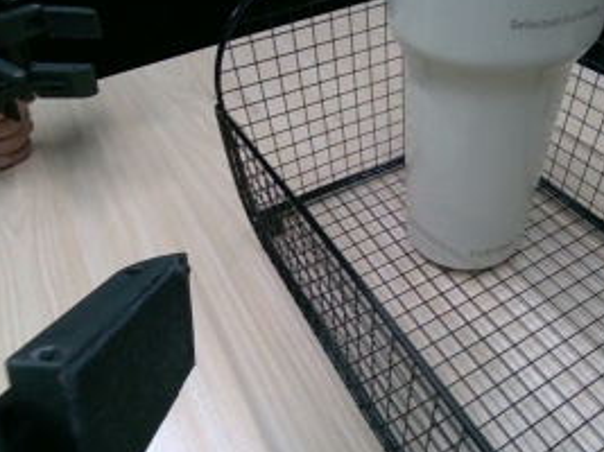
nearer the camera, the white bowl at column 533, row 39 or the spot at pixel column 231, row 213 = No white bowl in this image.
